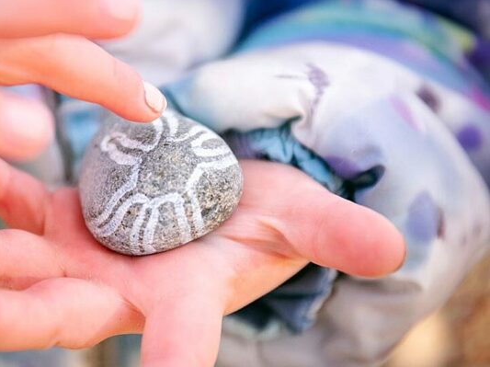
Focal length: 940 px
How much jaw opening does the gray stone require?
Roughly 1.7 inches
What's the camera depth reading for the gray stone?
Roughly 10.0 inches
